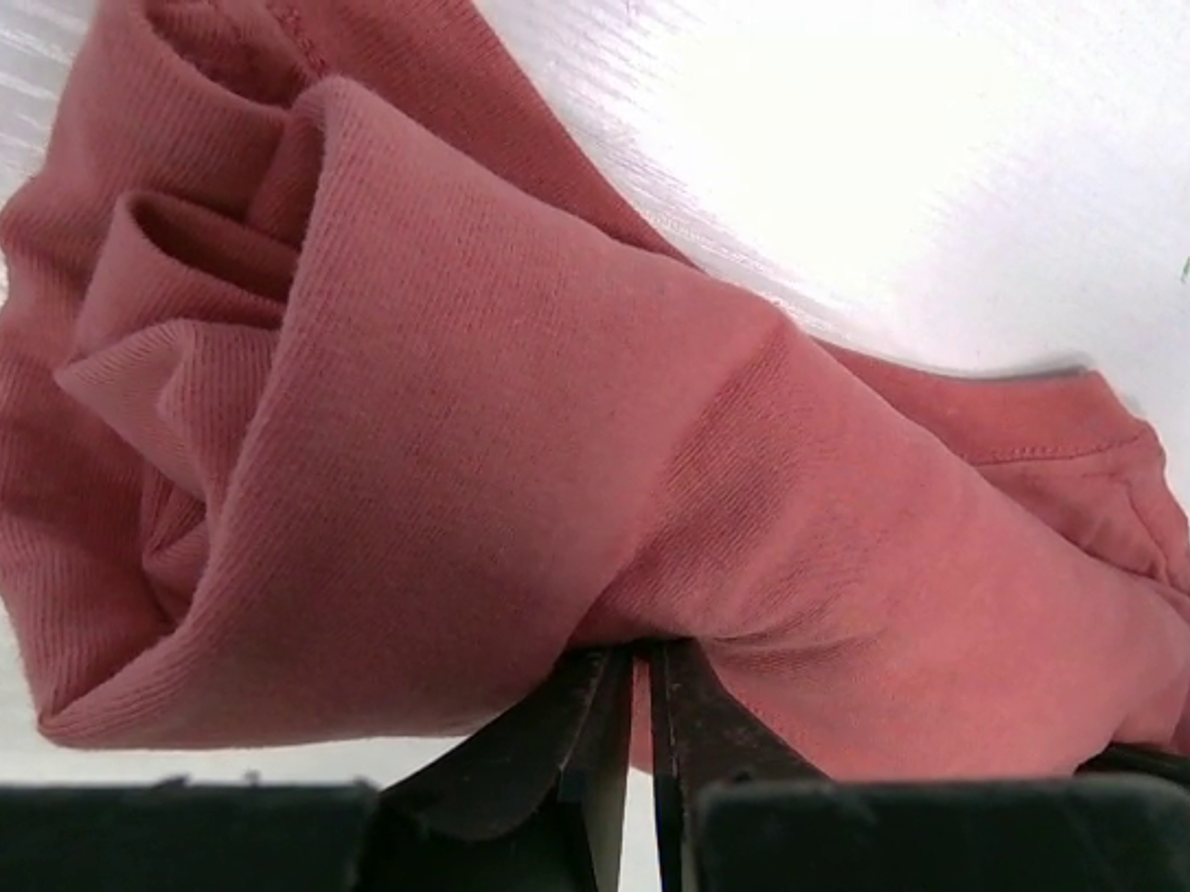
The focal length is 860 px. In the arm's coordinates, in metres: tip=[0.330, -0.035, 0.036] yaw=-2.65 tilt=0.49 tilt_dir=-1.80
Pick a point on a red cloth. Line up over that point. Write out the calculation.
Red cloth: at (367, 417)
Spot straight below the gripper: (638, 631)
Error right in the picture ≈ -0.037 m
Error up in the picture ≈ 0.054 m
Picture right, in the arm's axes = (cos(yaw), sin(yaw)) = (cos(-2.65), sin(-2.65)) = (-0.882, -0.472)
Picture up, in the arm's axes = (-sin(yaw), cos(yaw)) = (0.472, -0.882)
Move = error right × picture right + error up × picture up = -0.037 × (-0.882, -0.472) + 0.054 × (0.472, -0.882) = (0.058, -0.030) m
New position = tip + move = (0.330, -0.035) + (0.058, -0.030) = (0.388, -0.065) m
Distance to move = √(0.058² + (-0.030)²) = 0.065 m
Lined up before the move (within 0.02 m)? 0.065 ≥ 0.02, so no
